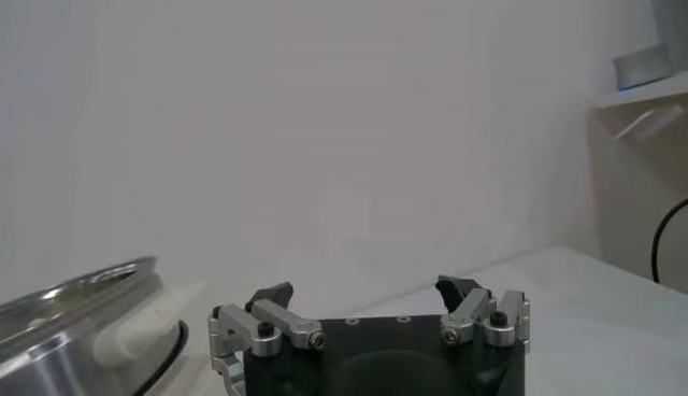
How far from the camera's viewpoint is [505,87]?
1.785ft

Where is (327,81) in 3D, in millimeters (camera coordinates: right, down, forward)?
(-30, -188, 541)

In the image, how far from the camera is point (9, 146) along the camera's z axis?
1.803 feet

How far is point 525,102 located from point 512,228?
20.3 centimetres

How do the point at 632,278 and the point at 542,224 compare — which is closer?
the point at 632,278

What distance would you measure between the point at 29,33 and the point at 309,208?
0.496m

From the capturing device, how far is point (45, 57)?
534 millimetres

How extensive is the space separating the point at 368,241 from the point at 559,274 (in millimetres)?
284

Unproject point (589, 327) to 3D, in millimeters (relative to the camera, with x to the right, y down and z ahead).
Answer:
(231, 117, 334)

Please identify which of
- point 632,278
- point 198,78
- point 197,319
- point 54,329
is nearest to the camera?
point 54,329

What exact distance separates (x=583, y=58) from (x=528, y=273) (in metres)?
0.338

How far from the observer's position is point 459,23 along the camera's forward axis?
1.723ft

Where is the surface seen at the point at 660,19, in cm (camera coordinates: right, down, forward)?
(46.2, -27.1, 51.8)

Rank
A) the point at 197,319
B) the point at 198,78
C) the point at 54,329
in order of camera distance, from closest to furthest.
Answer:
the point at 54,329 → the point at 198,78 → the point at 197,319

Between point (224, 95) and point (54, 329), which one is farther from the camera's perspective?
point (224, 95)

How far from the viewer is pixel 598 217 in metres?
0.586

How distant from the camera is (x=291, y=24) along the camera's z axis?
0.525 metres

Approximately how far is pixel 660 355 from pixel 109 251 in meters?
0.705

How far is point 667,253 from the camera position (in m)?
0.566

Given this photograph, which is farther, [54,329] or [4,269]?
[4,269]

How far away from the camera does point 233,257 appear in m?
0.589

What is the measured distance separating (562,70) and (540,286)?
33.0 cm

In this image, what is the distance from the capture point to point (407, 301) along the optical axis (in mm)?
584
